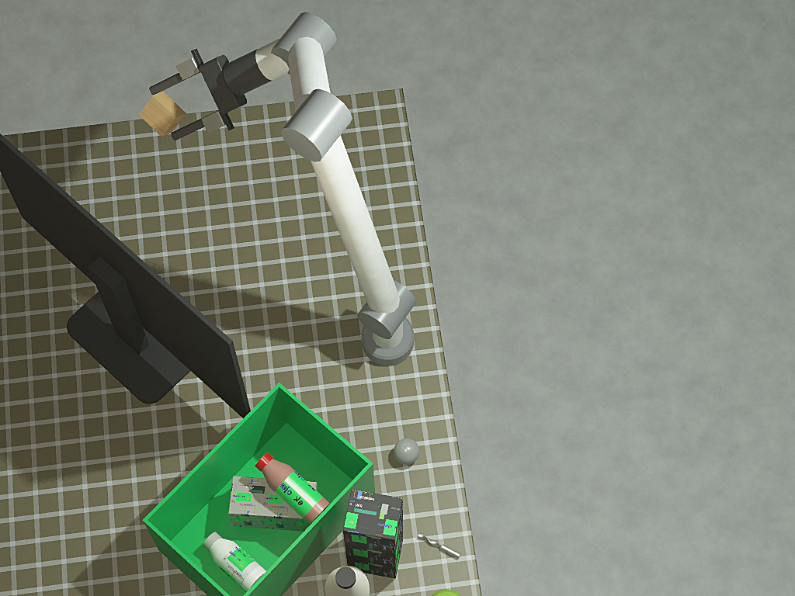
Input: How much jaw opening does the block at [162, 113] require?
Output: about 0.06 metres
